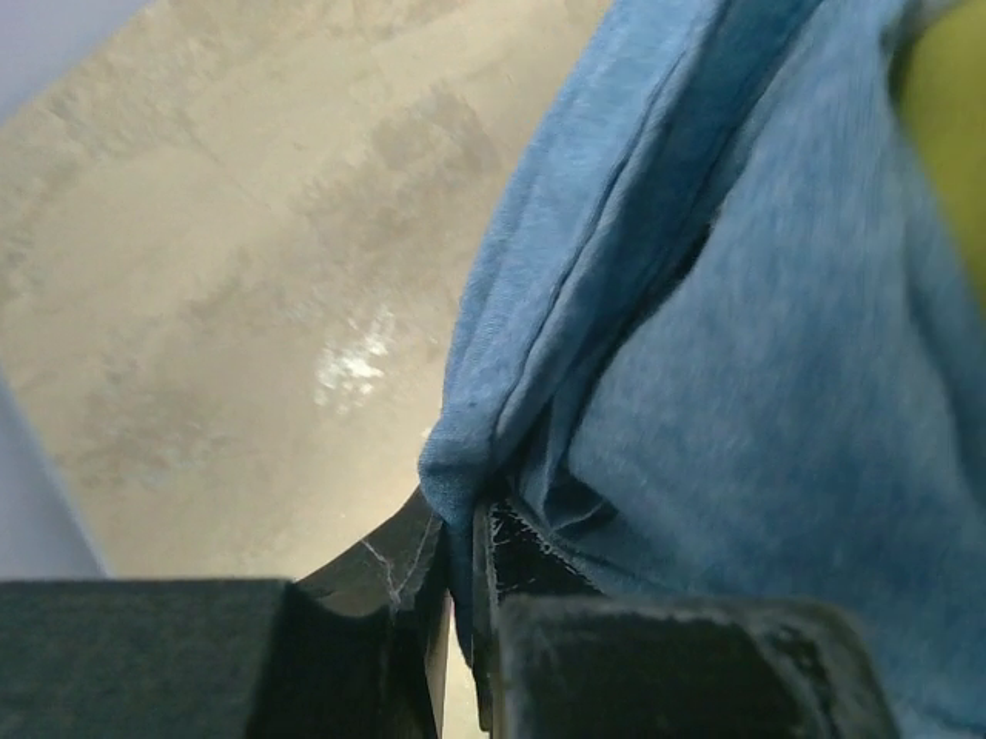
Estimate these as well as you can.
**Question:** Does the blue cloth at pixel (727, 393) lie left or right of the jaws?
**Answer:** right

**Question:** how far ahead along the gripper direction is the blue cloth
**Answer:** 0.5 cm

